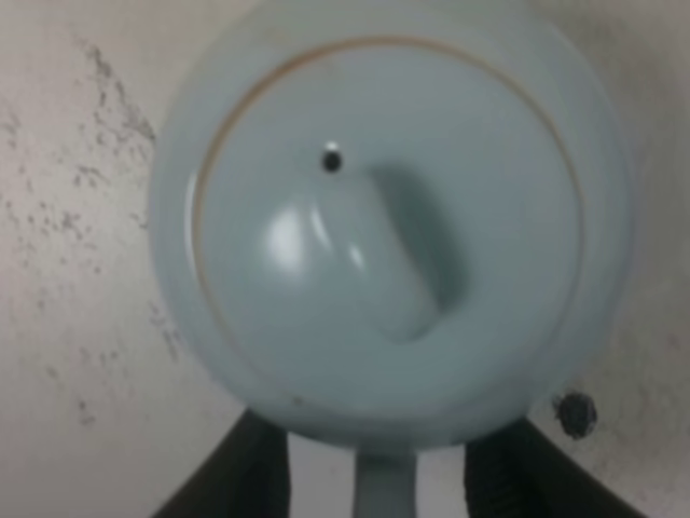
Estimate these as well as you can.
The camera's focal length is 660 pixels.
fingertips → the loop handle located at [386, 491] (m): 0.02
